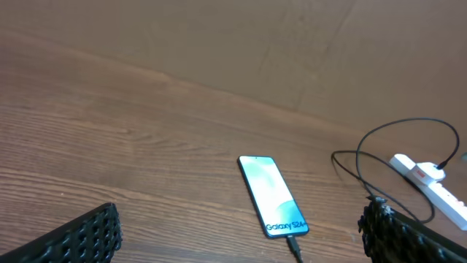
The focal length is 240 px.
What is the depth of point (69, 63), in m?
0.510
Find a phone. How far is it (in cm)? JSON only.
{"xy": [282, 221], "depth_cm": 35.1}
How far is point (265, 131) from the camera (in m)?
0.553
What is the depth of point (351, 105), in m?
0.707
